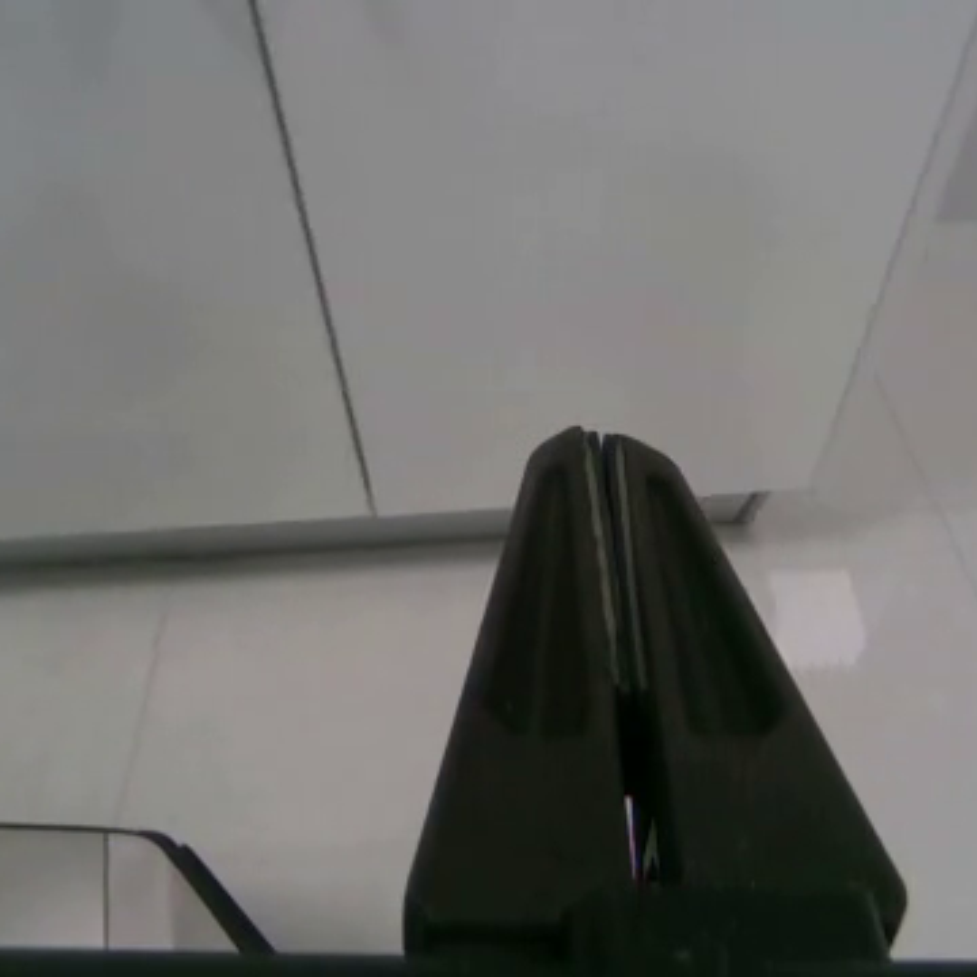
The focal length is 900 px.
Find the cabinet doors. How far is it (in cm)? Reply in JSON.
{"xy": [592, 218], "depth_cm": 57.8}
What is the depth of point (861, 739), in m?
0.77
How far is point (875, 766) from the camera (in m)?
0.76
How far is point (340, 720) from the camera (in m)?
0.77
